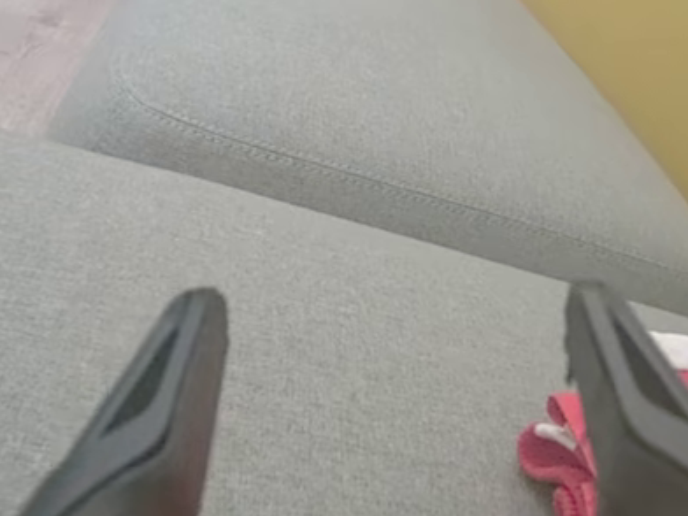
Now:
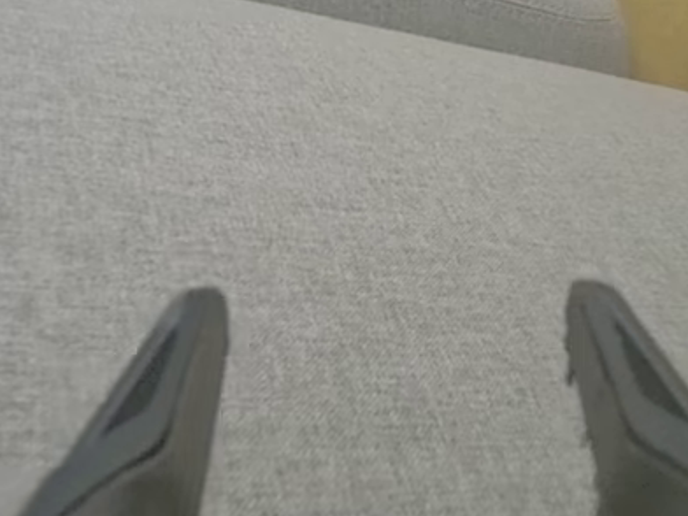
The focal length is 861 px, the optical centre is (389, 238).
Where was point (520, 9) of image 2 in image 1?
[639, 263]
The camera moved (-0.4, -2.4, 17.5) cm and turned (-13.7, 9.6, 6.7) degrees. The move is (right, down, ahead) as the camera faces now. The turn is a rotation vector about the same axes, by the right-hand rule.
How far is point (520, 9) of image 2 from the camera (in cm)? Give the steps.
Match in image 1: (639, 263)
Lens distortion: small
With the camera's turn undone = (639, 263) rotated by (13.7, -9.6, -6.7) degrees = (482, 36)
Parallax in x = 482 − 520 = -38 px
Pixels from centre = 482 − 389 = 93 px
Depth = (focal length × move right − pixels from centre × move ahead) / parallax = (861 × (-0.4) − 93 × 17.5) / (-38) = (-344.4 − 1627.5) / (-38) = -1971.9 / (-38) = 51.9 cm
